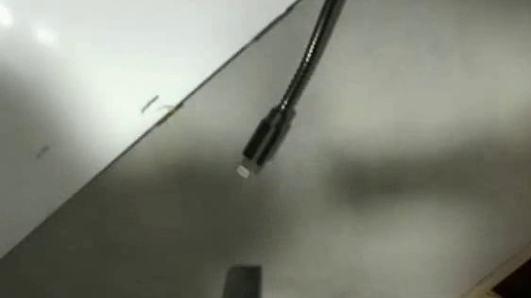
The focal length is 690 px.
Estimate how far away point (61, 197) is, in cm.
21.6
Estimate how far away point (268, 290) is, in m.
0.259
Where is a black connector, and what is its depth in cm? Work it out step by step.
Pixel: (273, 127)
Edge pixels: (243, 177), (284, 109)
Apparent span = sqrt((284 - 243)^2 + (177 - 109)^2) = 79 px
Actual span: about 2.7 cm
Depth = focal length * actual span / apparent span = 690 * 2.7 / 79 = 23.6 cm
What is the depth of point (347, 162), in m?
0.249
